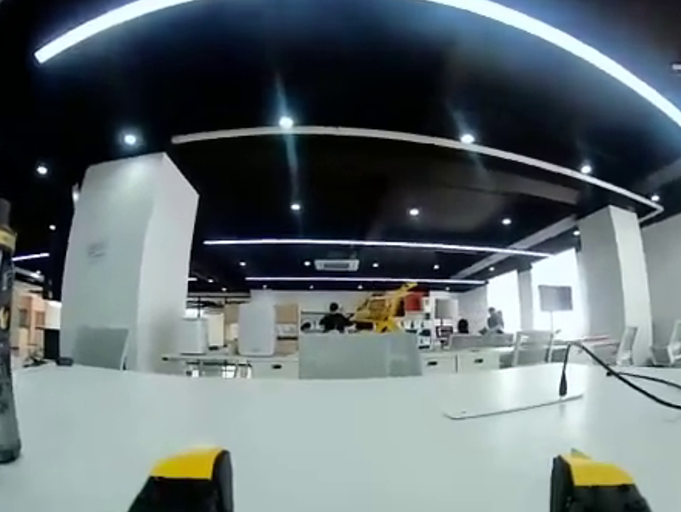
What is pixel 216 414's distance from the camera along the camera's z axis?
51.8 cm

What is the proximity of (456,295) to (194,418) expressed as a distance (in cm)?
616.9

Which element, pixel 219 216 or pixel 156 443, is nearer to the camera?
pixel 156 443

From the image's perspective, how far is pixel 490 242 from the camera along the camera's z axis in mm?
5734

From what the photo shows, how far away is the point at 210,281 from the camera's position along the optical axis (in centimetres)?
586.0

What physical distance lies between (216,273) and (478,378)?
5557 millimetres

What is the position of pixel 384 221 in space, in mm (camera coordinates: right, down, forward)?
(688, -555, 5148)

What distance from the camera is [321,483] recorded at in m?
0.254

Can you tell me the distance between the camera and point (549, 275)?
5789mm

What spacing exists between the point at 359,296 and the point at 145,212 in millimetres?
4143

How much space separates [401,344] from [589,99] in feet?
9.483

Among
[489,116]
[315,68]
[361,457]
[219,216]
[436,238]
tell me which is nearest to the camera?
[361,457]

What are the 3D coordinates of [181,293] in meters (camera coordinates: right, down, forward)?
(-1.714, 0.345, 3.179)

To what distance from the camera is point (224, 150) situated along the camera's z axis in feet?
11.084

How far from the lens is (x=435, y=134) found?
2.841 m

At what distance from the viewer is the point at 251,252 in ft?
18.936

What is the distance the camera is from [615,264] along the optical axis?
10.504 ft

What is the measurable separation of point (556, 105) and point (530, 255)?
4.022 meters

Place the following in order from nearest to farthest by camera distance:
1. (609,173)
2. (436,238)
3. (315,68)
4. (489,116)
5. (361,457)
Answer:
(361,457) < (315,68) < (489,116) < (609,173) < (436,238)

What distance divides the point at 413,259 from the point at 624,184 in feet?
12.666

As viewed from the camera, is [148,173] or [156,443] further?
[148,173]

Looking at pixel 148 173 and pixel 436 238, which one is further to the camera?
pixel 436 238

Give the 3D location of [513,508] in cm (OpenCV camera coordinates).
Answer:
(12.7, 19.0, 16.6)
